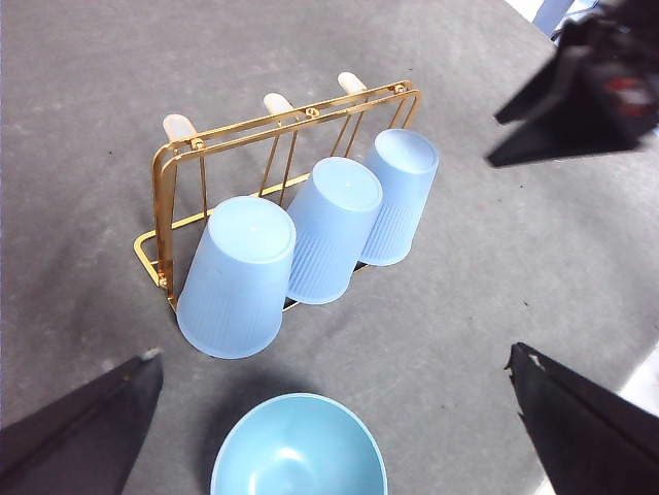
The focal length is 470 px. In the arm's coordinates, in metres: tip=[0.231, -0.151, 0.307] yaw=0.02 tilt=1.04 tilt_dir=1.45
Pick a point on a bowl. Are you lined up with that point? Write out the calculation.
Bowl: at (300, 449)
Going straight down, the gripper lands: below the picture
Error right in the picture ≈ 0.034 m
Error up in the picture ≈ 0.051 m
Picture right, in the arm's axes = (cos(yaw), sin(yaw)) = (cos(0.02), sin(0.02)) = (1.000, 0.020)
Picture up, in the arm's axes = (-sin(yaw), cos(yaw)) = (-0.020, 1.000)
Move = error right * picture right + error up * picture up = 0.034 * (1.000, 0.020) + 0.051 * (-0.020, 1.000) = (0.033, 0.052) m
New position = tip + move = (0.231, -0.151) + (0.033, 0.052) = (0.264, -0.099) m
Length of the move = sqrt(0.033^2 + 0.052^2) = 0.062 m
Lined up (within 0.02 m)? 0.062 >= 0.02, so no
